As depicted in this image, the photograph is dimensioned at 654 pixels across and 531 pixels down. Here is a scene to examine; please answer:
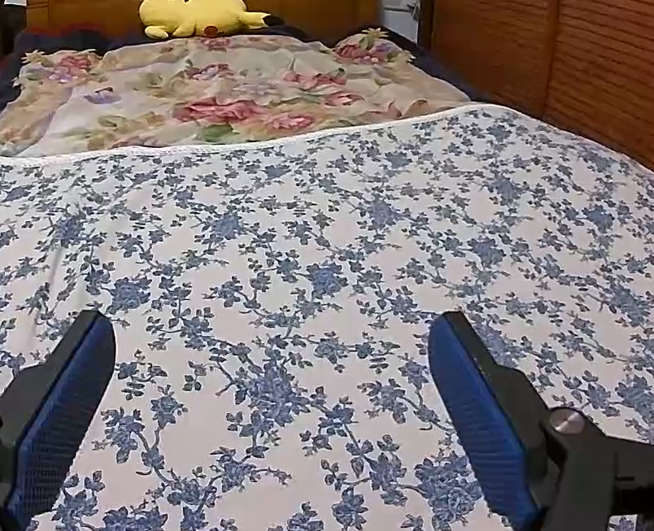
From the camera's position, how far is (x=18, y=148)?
0.81 meters

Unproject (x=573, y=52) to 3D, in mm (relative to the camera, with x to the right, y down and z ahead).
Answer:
(603, -477, 1012)

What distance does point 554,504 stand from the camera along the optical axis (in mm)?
67

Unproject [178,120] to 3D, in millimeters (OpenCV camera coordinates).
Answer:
(-314, -304, 1001)

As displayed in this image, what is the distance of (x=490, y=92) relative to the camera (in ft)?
4.52

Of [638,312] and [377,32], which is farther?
[377,32]

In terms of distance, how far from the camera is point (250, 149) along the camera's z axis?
34.55 inches

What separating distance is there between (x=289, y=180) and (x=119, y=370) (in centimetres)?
43.7

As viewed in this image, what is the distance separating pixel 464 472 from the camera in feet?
1.17

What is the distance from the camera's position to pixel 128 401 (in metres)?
0.39

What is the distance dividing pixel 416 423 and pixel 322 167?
1.643ft

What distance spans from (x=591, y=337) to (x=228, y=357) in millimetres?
385

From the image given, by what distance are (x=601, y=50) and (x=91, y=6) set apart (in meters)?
1.64

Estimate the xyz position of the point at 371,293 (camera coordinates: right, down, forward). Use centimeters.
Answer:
(4.9, 3.2, 55.4)

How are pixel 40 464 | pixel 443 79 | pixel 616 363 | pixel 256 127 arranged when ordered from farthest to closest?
1. pixel 443 79
2. pixel 256 127
3. pixel 616 363
4. pixel 40 464

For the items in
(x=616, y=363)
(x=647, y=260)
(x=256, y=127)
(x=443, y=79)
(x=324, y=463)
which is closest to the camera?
(x=324, y=463)

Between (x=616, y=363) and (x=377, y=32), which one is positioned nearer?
(x=616, y=363)

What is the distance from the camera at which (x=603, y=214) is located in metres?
0.69

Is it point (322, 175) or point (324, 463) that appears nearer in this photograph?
point (324, 463)

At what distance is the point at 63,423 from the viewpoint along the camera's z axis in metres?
0.09

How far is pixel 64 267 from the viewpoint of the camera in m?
0.52

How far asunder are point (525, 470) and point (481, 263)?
1.824 feet

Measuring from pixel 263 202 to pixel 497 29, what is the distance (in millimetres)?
1013
